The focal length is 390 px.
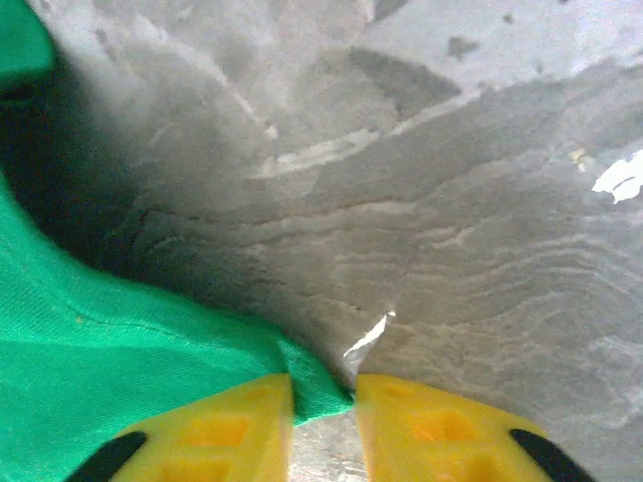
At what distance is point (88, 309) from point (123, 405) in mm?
57

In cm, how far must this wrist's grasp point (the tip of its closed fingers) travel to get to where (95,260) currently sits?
6.5

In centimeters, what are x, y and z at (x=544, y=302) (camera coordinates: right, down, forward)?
(3.9, 1.1, 6.8)

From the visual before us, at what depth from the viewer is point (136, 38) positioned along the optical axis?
6.7cm

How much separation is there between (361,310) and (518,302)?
0.03 metres

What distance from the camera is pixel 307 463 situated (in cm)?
11.0

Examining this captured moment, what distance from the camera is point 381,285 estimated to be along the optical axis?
7.6 cm

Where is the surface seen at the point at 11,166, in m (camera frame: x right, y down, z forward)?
(-0.072, -0.017, 0.089)

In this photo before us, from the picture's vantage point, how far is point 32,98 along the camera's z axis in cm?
7.9

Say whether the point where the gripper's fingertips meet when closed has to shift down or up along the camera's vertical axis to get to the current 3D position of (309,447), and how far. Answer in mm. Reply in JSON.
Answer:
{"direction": "down", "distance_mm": 21}

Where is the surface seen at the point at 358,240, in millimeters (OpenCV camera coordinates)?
(7, 0, 73)

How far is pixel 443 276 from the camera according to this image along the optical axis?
0.07m

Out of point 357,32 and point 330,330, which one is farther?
point 330,330

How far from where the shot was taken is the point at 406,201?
6.7 centimetres

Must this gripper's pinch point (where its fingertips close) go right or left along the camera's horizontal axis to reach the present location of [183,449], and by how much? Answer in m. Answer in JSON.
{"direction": "left", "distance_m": 0.023}

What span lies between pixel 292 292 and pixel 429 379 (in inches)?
1.36

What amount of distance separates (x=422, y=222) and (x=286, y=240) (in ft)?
0.09

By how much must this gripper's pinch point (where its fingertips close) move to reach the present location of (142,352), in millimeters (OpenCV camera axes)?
(-46, -8, 4)

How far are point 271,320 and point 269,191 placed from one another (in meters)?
0.03

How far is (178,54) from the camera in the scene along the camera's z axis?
6.7 centimetres

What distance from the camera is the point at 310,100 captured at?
0.209ft

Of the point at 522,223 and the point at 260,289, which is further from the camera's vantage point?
the point at 260,289

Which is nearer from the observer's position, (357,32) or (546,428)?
(357,32)

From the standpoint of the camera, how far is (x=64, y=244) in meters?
0.10
